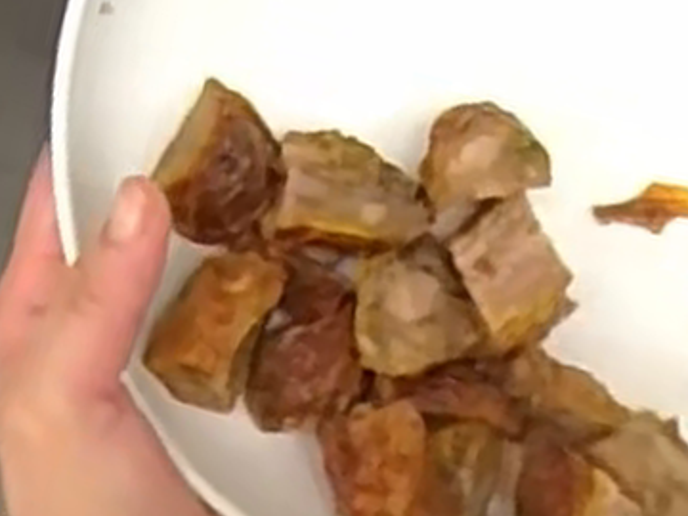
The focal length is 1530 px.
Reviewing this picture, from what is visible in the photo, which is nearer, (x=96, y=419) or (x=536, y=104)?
(x=96, y=419)

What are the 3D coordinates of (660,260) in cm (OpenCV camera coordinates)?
(7.8, 0.1, 40.0)

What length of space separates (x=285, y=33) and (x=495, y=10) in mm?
52

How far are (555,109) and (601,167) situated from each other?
19mm

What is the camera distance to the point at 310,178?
1.154 feet

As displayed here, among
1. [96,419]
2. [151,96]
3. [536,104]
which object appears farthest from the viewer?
[536,104]

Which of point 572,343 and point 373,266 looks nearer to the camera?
point 373,266

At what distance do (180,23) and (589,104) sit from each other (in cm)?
10.5

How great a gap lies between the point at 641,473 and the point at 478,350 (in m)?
0.051

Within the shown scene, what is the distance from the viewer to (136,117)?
0.350 m

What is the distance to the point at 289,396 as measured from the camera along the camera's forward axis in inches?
14.24

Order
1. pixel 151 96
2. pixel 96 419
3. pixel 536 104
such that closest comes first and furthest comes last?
1. pixel 96 419
2. pixel 151 96
3. pixel 536 104

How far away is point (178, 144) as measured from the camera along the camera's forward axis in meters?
0.351

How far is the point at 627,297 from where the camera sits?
1.313ft

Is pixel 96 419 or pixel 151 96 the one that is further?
pixel 151 96

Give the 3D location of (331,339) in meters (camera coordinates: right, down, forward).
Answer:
(-0.003, 0.019, 0.362)

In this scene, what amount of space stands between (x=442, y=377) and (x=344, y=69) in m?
0.077

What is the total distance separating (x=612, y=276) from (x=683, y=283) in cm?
1.8

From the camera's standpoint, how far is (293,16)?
0.359 m

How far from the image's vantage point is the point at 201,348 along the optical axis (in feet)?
1.118

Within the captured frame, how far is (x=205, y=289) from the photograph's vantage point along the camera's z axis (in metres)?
0.353

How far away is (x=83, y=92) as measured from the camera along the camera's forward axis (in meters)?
0.339

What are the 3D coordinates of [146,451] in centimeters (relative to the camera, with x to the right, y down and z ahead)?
(-4.2, 4.2, 32.6)
